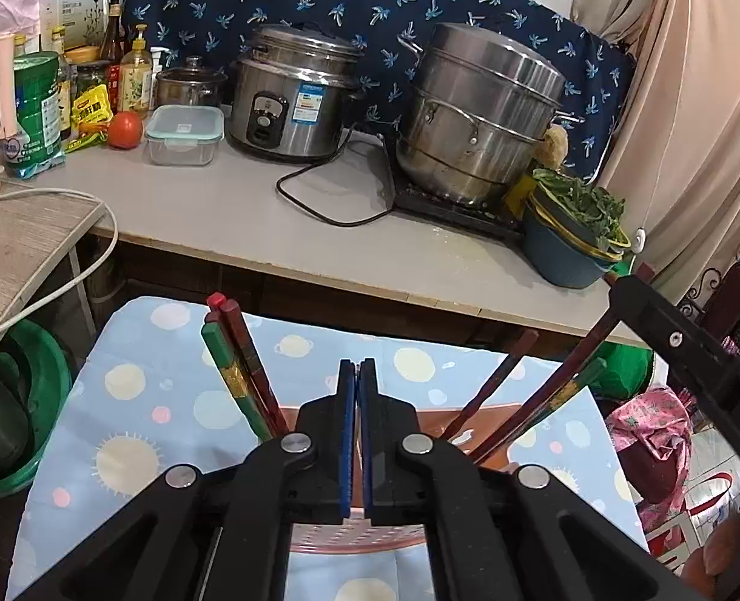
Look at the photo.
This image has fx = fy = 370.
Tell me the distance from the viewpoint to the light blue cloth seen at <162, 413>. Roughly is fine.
0.31 metres
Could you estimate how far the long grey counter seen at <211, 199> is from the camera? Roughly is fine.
0.53 metres
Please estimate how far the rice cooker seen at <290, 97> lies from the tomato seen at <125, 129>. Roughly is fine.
0.33 metres
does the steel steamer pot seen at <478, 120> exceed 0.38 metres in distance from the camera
Yep
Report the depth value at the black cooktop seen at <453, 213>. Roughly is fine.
0.67 metres
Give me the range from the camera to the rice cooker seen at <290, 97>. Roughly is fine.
0.59 metres
